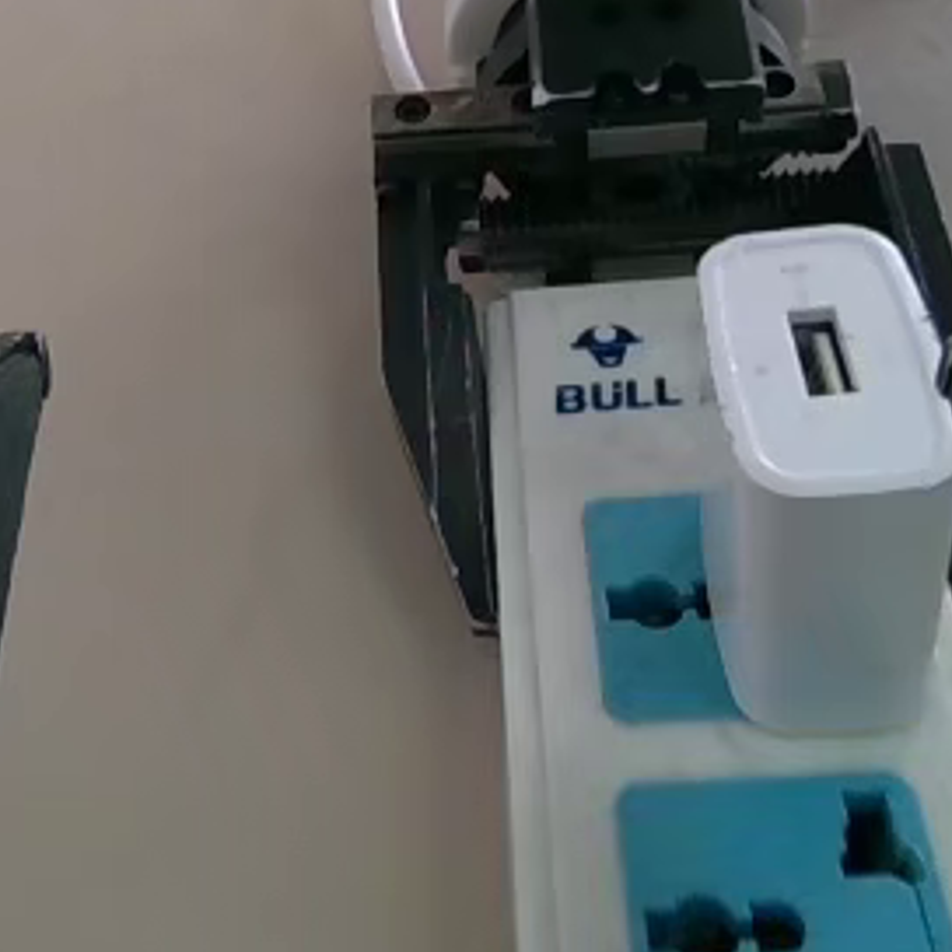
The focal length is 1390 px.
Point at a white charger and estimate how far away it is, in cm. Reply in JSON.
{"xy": [827, 467], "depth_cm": 14.5}
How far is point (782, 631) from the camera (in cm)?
15.7
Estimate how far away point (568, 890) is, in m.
0.158
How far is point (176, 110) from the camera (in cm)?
34.4
